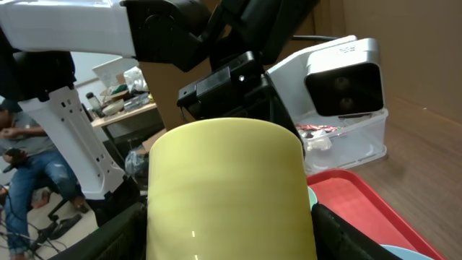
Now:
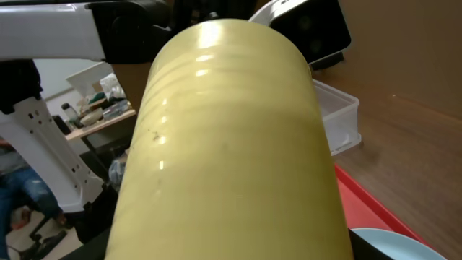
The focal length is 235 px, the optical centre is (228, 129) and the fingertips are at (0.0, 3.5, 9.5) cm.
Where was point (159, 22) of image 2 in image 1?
[192, 28]
